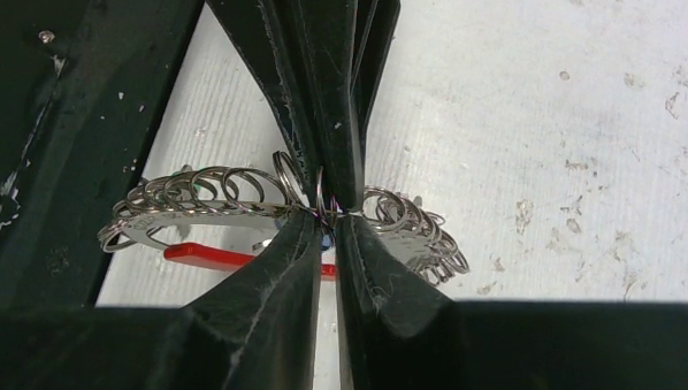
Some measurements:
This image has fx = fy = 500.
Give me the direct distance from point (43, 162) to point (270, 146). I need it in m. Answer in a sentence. Between point (43, 162) and point (270, 146), the distance is 0.129m.
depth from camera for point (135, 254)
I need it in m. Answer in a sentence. Relative to the camera, point (135, 254) sits at a depth of 0.278m.
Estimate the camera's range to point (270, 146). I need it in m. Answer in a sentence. Seen from the camera, point (270, 146) lies at a depth of 0.298m.
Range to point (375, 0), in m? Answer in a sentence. Measured from the camera, point (375, 0) is 0.149m away.
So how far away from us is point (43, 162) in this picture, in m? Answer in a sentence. The camera is separated from point (43, 162) by 0.280m.
